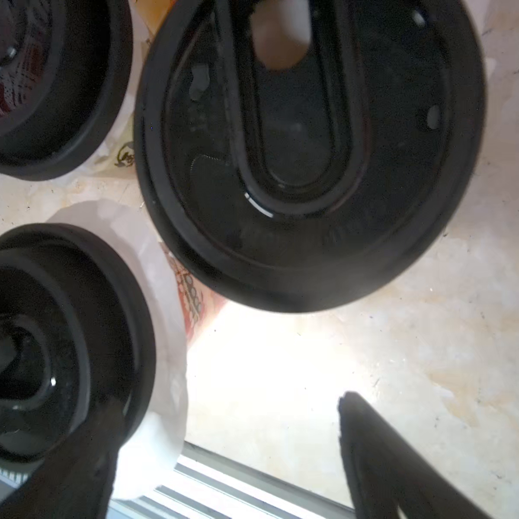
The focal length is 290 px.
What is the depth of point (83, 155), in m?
0.113
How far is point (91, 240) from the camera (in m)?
0.100
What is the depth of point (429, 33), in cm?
6.1
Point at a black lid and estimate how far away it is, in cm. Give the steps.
Pixel: (307, 168)
Edge pixels: (136, 155), (476, 155)
Size in pixels = 476 − 136 = 340 px
Real size ≈ 8.0 cm
Distance = focal length × real size / size in pixels = 290 × 8.0 / 340 = 6.8 cm
